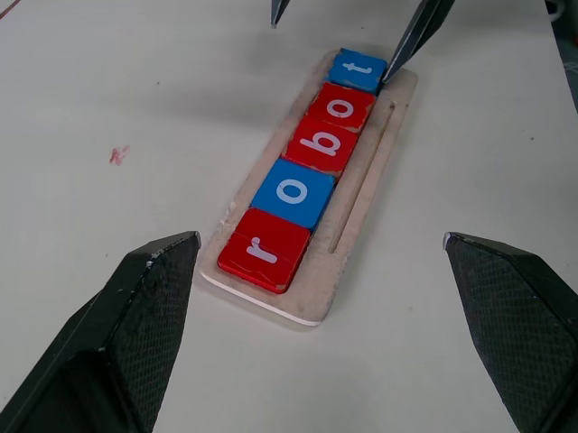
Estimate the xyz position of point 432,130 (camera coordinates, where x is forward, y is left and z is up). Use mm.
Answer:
(209, -84, 52)

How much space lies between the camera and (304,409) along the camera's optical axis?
133 mm

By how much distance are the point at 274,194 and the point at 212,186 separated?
3.4 cm

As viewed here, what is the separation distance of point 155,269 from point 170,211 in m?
0.10

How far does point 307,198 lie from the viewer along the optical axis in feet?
0.55

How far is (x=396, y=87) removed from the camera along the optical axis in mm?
220

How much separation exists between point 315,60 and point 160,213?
5.63 inches

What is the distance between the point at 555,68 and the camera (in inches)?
9.47

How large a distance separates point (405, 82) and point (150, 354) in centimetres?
21.5

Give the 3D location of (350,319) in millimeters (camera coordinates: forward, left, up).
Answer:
(152, -26, -44)

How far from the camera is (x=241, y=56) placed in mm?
233

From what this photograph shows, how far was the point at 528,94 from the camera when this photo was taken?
22.7 centimetres

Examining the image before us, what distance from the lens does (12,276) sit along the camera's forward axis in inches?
5.98

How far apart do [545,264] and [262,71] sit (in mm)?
198

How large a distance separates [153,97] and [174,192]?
2.81 inches

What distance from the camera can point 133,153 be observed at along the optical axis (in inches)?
7.49

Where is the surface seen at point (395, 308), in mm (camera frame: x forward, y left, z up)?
(155, -46, -40)

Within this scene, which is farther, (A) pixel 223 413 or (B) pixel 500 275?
(A) pixel 223 413

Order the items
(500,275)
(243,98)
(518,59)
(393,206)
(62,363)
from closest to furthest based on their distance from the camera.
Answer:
1. (62,363)
2. (500,275)
3. (393,206)
4. (243,98)
5. (518,59)

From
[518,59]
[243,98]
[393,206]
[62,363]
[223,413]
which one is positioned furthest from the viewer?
[518,59]

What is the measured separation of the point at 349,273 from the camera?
0.16 meters

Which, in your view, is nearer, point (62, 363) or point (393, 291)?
point (62, 363)

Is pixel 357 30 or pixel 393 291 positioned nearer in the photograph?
pixel 393 291
